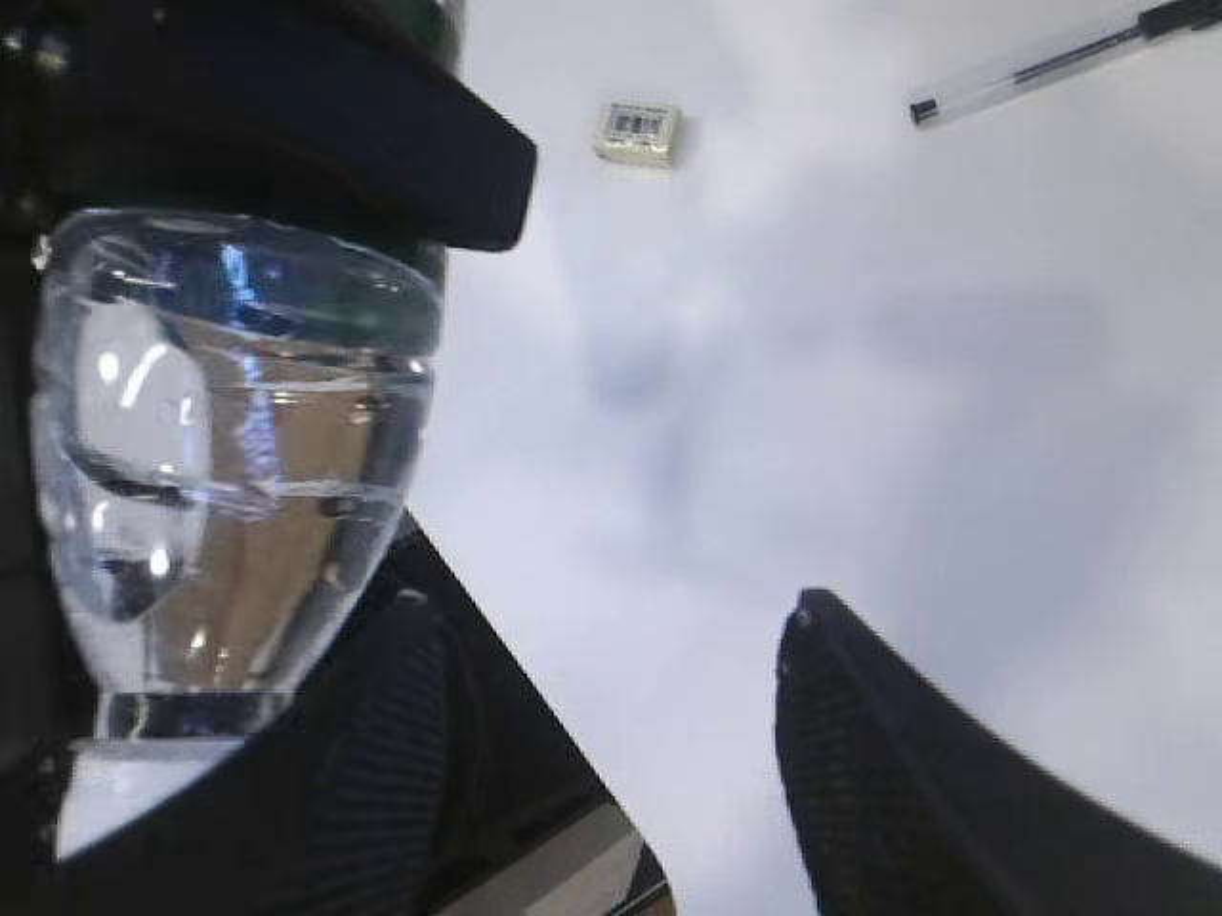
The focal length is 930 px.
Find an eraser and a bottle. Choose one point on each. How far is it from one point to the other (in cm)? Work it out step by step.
Eraser: pixel (640, 130), depth ≈ 38.0 cm
Bottle: pixel (231, 460), depth ≈ 13.0 cm
Offset in the image plane ≈ 13.9 cm
Depth offset = 38.0 − 13.0 = 25.0 cm
Straight-line distance = √(offset in the image plane² + depth offset²) = √(13.9² + 25.0²) = 28.6 cm
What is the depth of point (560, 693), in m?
0.376
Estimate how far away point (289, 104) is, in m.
0.120
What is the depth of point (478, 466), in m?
0.395
